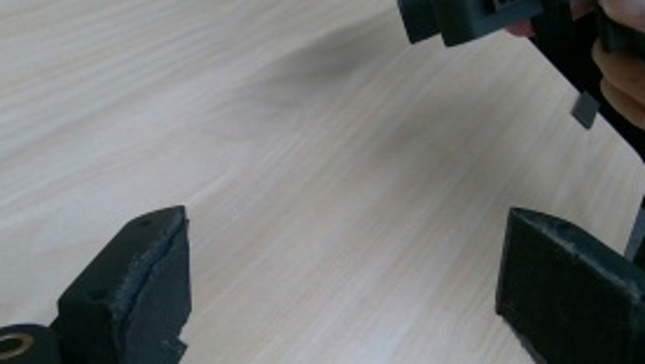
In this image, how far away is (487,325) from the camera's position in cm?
28.7

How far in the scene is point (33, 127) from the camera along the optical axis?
220 mm

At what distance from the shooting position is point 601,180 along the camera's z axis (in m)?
0.418

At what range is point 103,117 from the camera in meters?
0.238

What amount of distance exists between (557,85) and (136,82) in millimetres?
362

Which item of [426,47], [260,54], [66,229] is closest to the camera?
[66,229]

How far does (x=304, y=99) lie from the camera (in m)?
0.305

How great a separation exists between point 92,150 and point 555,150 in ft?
1.110

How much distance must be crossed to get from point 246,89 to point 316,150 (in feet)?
0.171

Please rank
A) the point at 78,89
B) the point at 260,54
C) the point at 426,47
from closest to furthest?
the point at 78,89 → the point at 260,54 → the point at 426,47

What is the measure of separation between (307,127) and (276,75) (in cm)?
3.7

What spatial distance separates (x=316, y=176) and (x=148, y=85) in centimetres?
10.0

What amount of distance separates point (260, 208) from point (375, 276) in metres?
0.071

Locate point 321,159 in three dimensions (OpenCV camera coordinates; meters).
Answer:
(-0.001, -0.012, 0.289)

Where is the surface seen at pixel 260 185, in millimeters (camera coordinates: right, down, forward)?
(-32, 2, 261)

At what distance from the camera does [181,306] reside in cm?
9.2

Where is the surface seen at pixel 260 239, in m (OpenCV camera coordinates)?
(-0.030, 0.028, 0.246)

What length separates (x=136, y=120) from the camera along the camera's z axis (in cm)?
24.6

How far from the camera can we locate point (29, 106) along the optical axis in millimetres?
224

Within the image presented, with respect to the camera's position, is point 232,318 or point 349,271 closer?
point 232,318

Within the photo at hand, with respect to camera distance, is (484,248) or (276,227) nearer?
(276,227)

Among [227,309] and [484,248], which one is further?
[484,248]

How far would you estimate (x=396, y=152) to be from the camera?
32.1cm
